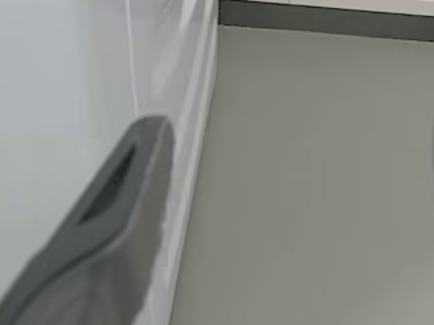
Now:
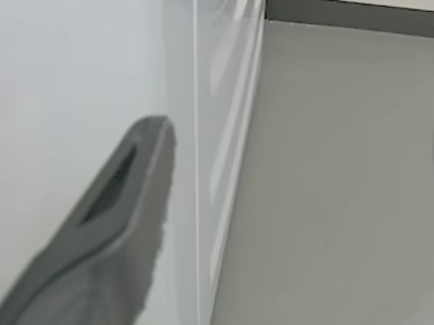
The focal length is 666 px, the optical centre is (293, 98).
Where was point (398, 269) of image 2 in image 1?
[354, 266]
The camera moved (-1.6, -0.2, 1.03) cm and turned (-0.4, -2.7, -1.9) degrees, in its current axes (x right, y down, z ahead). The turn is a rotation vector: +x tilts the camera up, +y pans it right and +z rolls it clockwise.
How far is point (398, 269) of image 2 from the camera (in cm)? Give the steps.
In image 1: (354, 266)
Lens distortion: small
Corrected for the turn = (354, 266) rotated by (0.4, 2.7, 1.9) degrees = (380, 264)
Parallax in x = 380 - 398 = -18 px
Pixels from centre = 380 - 293 = 87 px
Depth = (focal length * move right - pixels from centre * move ahead) / parallax = (666 * (-1.6) - 87 * 1.03) / (-18) = (-1065.6 - 89.61) / (-18) = -1155.21 / (-18) = 64.2 cm
